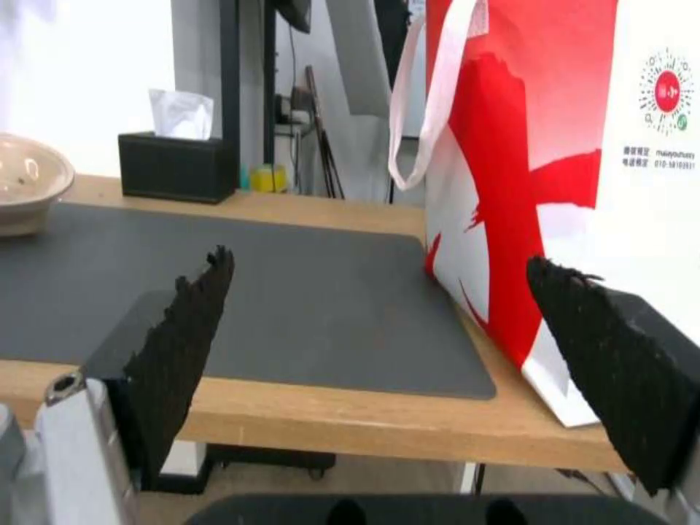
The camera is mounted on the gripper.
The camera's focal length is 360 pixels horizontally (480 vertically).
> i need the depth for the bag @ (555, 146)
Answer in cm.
The bag @ (555, 146) lies at roughly 26.3 cm from the camera.
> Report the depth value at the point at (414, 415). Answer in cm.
The z-distance from the camera to the point at (414, 415) is 28.2 cm.
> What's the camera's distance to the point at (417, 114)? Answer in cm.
From where the picture was taken, the point at (417, 114) is about 267.6 cm away.
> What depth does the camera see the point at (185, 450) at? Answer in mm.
From the lens, the point at (185, 450) is about 1164 mm away.
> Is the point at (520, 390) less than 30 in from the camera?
yes
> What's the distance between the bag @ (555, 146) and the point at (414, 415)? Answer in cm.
The distance separating the bag @ (555, 146) and the point at (414, 415) is roughly 18.8 cm.
